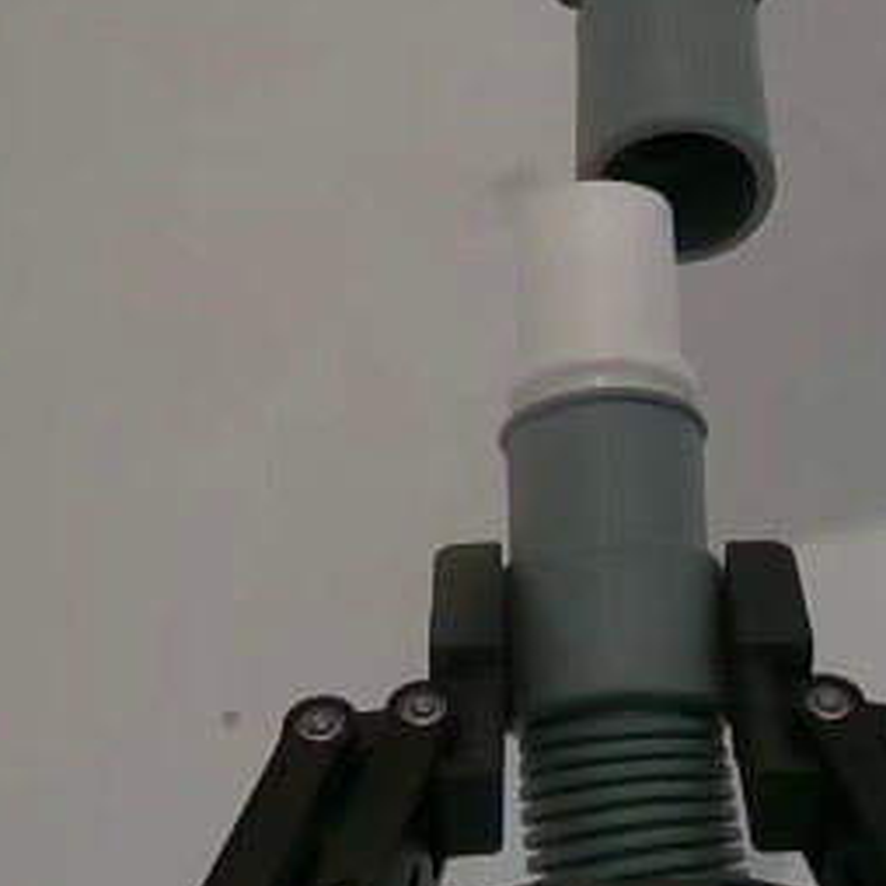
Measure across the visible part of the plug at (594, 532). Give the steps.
Actual size ≈ 2.5 cm
Opposite edges: (506, 541), (704, 522)
Apparent size = √((704 − 506)² + (541 − 522)²) = 199 px
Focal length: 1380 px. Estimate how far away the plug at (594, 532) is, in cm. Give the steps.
Distance from the camera = focal length × actual size ÷ apparent size = 1380 × 2.5 ÷ 199 = 17.3 cm
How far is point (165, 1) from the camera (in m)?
0.48
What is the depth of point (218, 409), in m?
0.40
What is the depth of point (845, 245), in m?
0.34
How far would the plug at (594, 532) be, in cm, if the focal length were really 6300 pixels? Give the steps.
Distance from the camera = focal length × actual size ÷ apparent size = 6300 × 2.5 ÷ 199 = 79.1 cm
